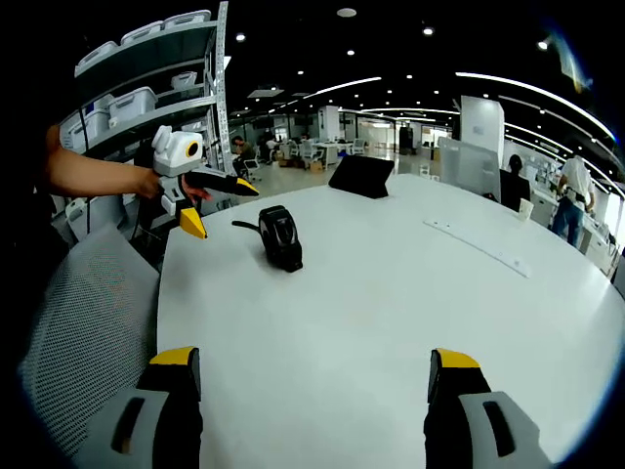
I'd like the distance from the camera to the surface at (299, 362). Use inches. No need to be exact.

7 in

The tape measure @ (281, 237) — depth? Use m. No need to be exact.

0.30 m

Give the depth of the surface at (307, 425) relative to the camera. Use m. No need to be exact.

0.12 m

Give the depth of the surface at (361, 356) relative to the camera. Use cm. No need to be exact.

18 cm

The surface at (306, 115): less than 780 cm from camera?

Yes

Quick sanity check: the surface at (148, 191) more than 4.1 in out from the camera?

Yes

